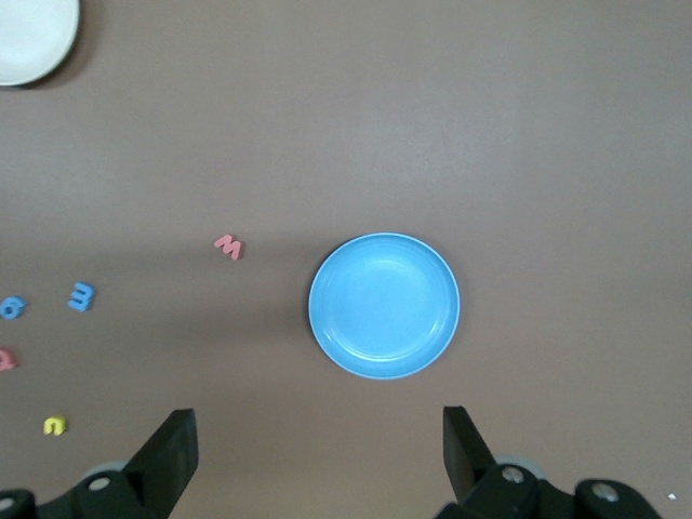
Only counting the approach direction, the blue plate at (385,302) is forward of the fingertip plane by 39.8 centimeters.
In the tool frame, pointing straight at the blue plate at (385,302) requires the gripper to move down.
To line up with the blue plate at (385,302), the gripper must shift right.
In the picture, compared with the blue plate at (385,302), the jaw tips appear lower.
